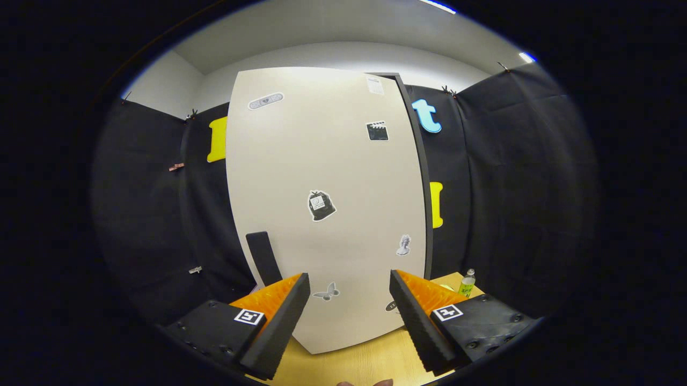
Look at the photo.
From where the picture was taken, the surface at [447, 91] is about 0.791 metres away.
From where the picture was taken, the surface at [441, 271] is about 0.920 metres away.
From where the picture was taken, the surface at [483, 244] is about 0.807 metres away.
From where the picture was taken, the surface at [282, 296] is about 0.102 metres away.
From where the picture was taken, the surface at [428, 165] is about 0.849 metres away.
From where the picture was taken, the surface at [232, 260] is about 0.740 metres away.
